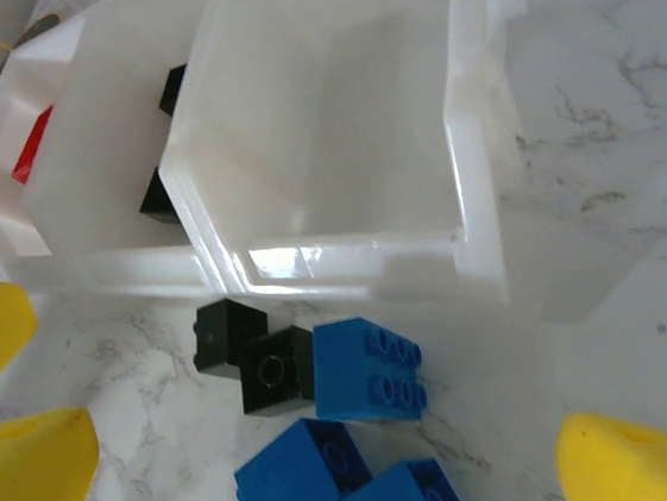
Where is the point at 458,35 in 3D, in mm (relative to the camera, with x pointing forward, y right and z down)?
(138, 37, -63)

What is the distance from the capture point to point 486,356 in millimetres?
179

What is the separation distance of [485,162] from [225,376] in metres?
0.16

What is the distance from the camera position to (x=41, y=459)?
2.99 inches

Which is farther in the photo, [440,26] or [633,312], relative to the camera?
[440,26]

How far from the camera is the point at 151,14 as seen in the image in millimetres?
285

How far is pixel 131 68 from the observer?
30.0cm

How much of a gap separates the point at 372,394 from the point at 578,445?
0.238 ft

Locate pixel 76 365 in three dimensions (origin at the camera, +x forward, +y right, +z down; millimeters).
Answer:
(311, -175, 78)

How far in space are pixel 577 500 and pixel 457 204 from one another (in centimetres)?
13.5

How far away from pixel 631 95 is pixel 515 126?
43 millimetres

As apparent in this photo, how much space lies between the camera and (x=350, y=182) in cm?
23.8

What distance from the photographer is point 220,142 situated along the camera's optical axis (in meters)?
0.20

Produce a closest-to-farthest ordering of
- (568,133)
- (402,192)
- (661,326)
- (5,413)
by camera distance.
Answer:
(661,326) < (568,133) < (402,192) < (5,413)

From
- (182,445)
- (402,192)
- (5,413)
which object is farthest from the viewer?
(5,413)

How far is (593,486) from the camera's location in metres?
0.08

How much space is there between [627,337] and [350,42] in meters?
0.21

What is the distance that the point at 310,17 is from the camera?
10.25 inches

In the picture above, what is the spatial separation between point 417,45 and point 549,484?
0.681ft

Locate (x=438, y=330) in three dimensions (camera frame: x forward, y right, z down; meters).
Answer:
(0.192, 0.043, 0.033)

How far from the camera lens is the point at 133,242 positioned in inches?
11.57

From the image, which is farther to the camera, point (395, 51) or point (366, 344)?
point (395, 51)
